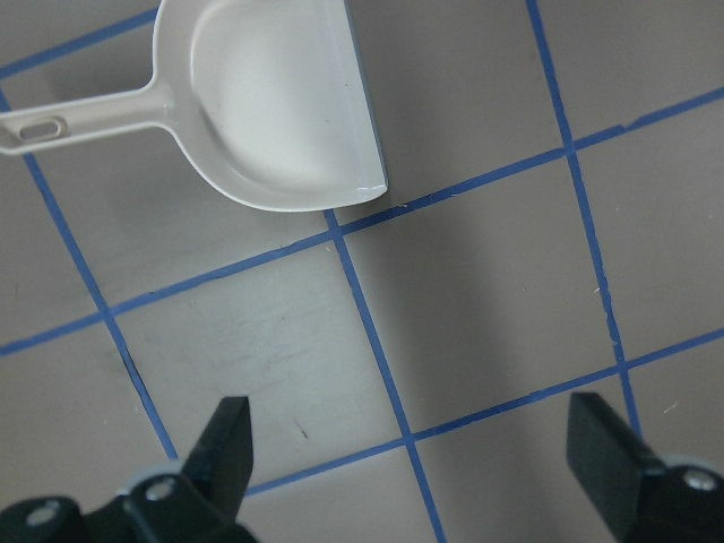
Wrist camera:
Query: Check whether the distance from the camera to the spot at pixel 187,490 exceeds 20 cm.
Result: no
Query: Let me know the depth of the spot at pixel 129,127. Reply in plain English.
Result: It's about 41.0 cm away.
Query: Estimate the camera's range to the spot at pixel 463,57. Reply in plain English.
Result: Looks like 48.0 cm.
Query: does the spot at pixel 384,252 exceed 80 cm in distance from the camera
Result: no
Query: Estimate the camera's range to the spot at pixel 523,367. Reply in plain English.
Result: The spot at pixel 523,367 sits about 54.7 cm away.
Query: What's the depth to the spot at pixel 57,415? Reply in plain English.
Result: I'd say 53.0 cm.
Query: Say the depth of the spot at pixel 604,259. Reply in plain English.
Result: The depth is 52.8 cm.
